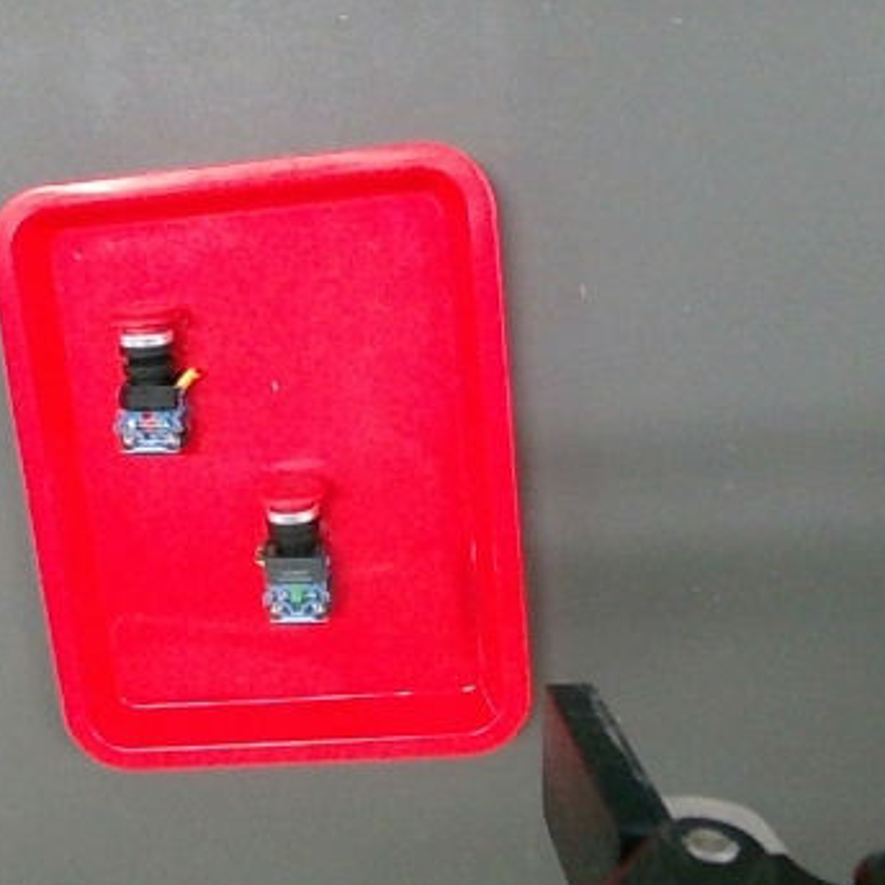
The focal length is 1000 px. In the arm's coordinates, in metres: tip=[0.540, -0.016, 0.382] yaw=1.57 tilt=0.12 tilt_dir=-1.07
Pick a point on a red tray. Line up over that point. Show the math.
Red tray: at (330, 281)
Going straight down, the gripper lands at: (376, 386)
Error right in the image ≈ -0.024 m
Error up in the image ≈ 0.057 m
Image right, in the arm's axes = (cos(yaw), sin(yaw)) = (cos(1.57), sin(1.57)) = (0.001, 1.000)
Image up, in the arm's axes = (-sin(yaw), cos(yaw)) = (-1.000, 0.001)
Move = error right × image right + error up × image up = -0.024 × (0.001, 1.000) + 0.057 × (-1.000, 0.001) = (-0.057, -0.024) m
Goal = tip + move = (0.540, -0.016) + (-0.057, -0.024) = (0.483, -0.040) m
Distance to move = √((-0.057)² + (-0.024)²) = 0.062 m
Lined up already (within 0.02 m)? 0.062 ≥ 0.02, so no
